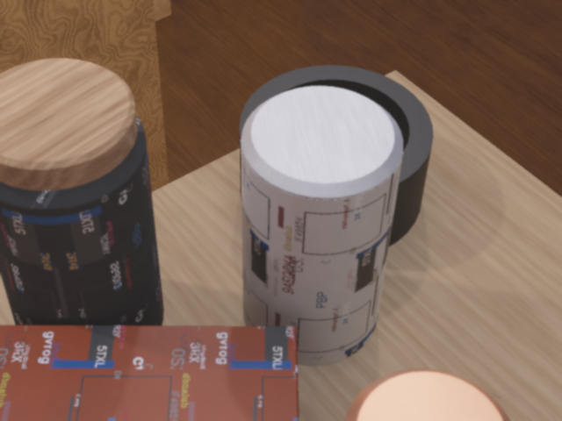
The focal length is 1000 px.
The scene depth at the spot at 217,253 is 51.7cm.
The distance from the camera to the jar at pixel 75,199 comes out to 37.6cm.
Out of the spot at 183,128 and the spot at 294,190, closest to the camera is the spot at 294,190.
